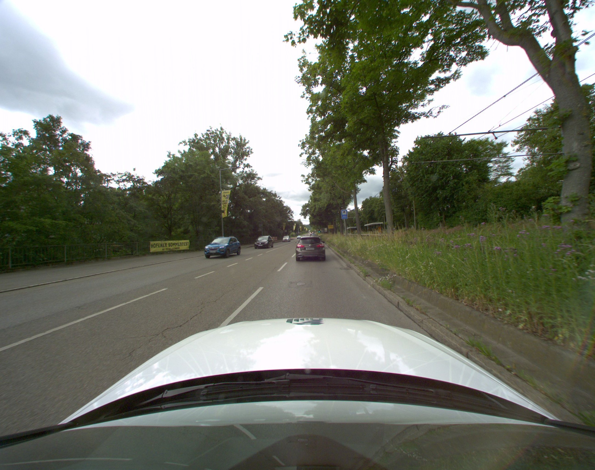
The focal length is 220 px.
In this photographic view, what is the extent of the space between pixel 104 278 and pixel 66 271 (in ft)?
15.5

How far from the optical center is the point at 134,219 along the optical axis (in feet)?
72.9

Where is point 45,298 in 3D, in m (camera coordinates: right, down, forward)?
(-6.51, 1.63, 5.67)

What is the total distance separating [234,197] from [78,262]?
941 inches

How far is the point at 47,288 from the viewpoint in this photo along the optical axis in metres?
6.83

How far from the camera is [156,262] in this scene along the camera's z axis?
1365 cm

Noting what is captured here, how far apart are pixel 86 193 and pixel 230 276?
17.2 meters

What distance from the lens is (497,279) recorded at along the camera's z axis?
2.77 m

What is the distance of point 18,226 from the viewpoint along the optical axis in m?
11.3

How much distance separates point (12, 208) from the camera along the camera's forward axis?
11711mm

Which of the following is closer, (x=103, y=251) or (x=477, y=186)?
(x=103, y=251)

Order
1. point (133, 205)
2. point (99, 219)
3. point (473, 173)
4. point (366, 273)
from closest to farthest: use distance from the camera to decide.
1. point (366, 273)
2. point (99, 219)
3. point (133, 205)
4. point (473, 173)

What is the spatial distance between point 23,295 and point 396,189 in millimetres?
45061

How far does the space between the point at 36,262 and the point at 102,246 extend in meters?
6.10

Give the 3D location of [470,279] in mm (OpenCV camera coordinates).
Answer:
(2520, 670, 3313)

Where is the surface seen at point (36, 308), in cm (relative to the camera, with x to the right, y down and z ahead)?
(-585, 163, 491)

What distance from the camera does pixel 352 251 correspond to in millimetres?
12452

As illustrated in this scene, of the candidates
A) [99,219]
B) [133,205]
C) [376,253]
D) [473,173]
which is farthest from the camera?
[473,173]

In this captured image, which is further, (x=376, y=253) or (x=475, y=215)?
(x=475, y=215)

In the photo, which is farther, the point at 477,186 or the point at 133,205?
the point at 477,186

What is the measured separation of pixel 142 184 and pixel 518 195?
3401cm

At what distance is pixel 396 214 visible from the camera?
170 ft

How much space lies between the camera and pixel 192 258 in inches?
635
